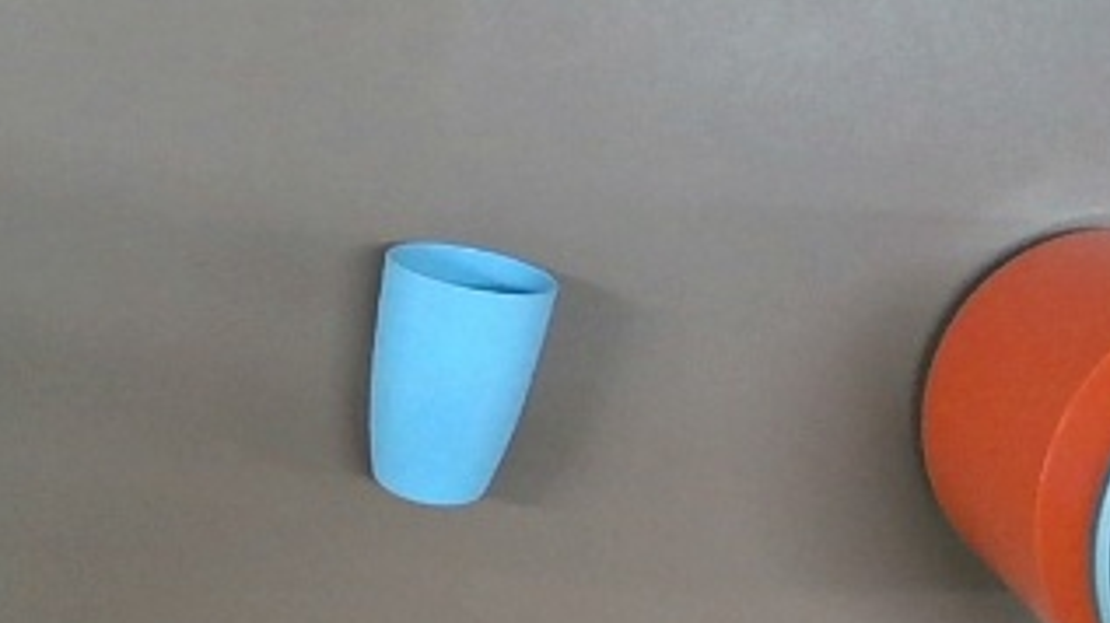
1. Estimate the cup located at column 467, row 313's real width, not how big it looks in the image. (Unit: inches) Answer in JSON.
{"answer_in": 2.8}
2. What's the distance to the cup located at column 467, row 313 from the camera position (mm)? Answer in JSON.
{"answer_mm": 579}
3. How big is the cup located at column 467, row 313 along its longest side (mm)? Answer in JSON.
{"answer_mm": 117}
